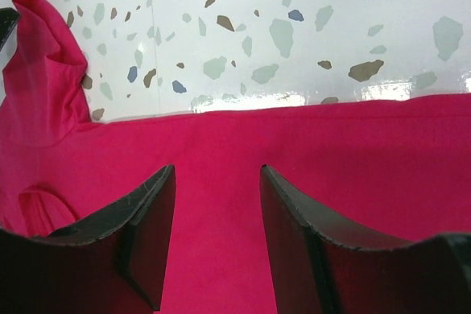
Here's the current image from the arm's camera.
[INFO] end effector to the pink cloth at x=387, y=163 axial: 2.1 centimeters
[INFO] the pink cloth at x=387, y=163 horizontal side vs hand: right
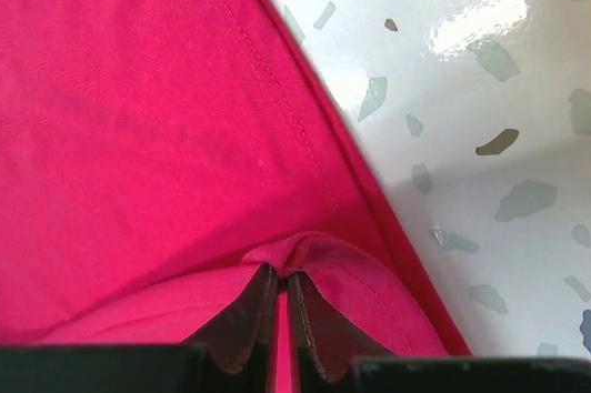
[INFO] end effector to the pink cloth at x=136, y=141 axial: 9.2 centimeters
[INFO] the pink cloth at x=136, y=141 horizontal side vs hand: left
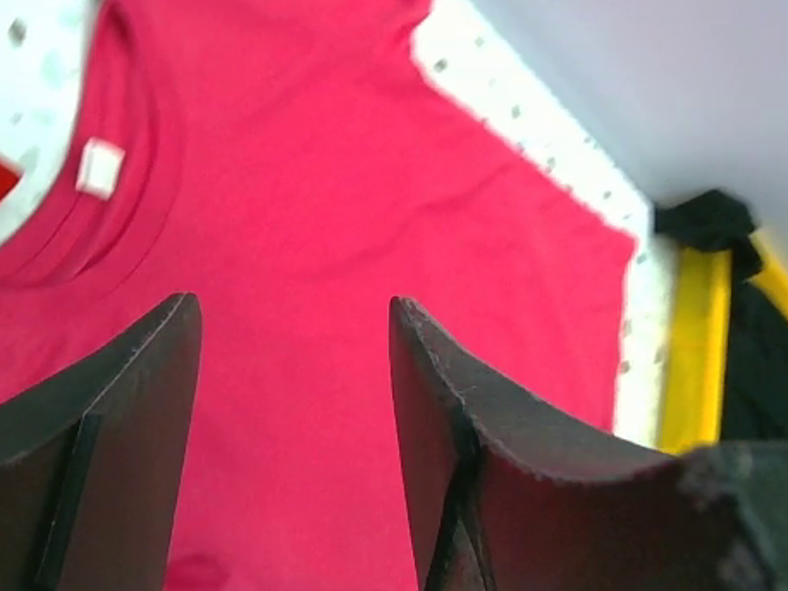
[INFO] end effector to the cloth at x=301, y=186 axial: 24.0 centimeters
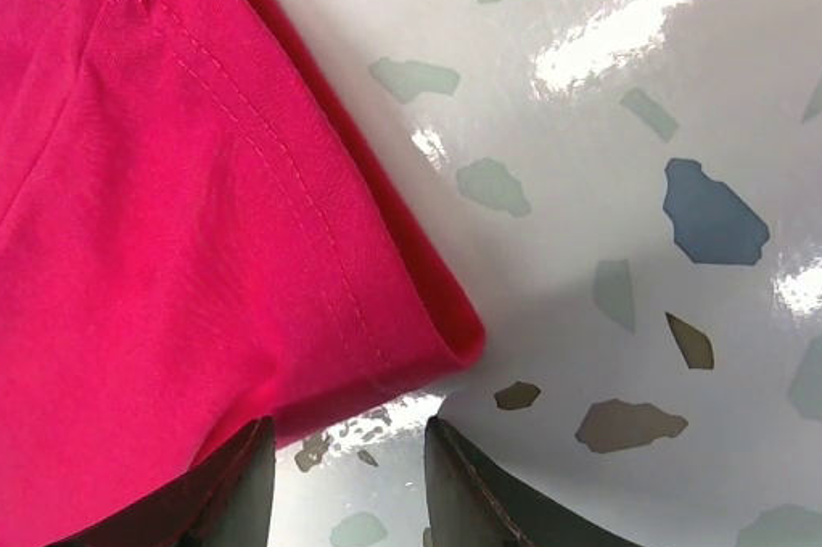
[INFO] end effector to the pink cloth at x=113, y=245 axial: 5.2 centimeters
